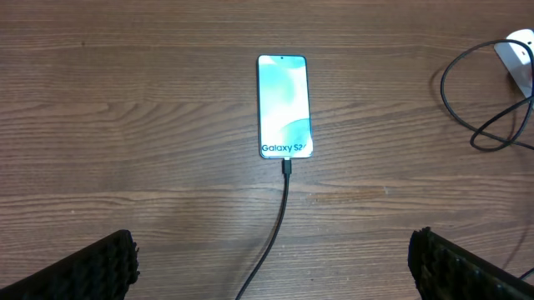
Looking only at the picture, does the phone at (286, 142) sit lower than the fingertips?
no

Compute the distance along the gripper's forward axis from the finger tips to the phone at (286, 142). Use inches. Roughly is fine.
about 11 in

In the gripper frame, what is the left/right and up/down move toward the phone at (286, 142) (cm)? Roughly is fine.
right by 3 cm / down by 9 cm

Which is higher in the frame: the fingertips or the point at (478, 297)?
the fingertips

